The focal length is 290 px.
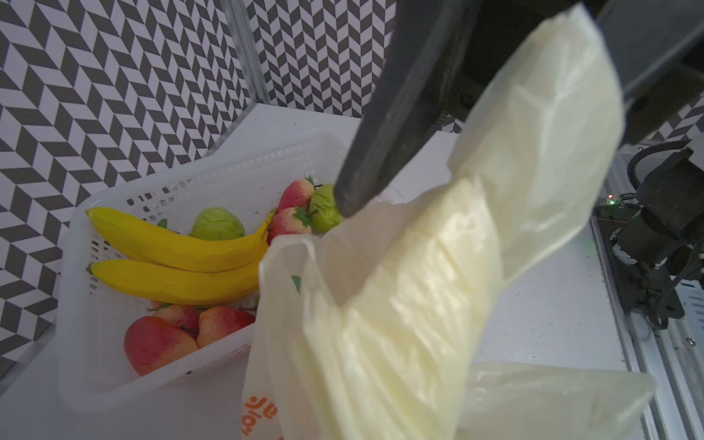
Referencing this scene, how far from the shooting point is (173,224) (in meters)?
0.410

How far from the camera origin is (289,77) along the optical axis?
0.712 meters

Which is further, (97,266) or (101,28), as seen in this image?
(101,28)

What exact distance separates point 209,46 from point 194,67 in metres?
0.061

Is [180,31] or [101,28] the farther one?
[180,31]

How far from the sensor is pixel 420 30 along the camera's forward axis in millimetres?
63

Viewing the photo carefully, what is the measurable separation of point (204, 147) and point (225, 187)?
243 mm

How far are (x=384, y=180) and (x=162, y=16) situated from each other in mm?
605

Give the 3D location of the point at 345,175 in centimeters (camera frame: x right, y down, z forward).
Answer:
(-0.1, -0.9, 6.6)

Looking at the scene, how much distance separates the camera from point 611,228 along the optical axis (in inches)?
17.23

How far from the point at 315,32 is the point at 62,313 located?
60.1 cm

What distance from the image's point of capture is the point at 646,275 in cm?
36.9

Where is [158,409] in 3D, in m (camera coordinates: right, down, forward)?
(-0.218, 0.200, 0.310)

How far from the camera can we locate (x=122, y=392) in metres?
0.227

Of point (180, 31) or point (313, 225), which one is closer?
point (313, 225)

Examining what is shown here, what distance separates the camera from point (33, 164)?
14.61 inches

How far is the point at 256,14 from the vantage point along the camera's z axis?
644 millimetres
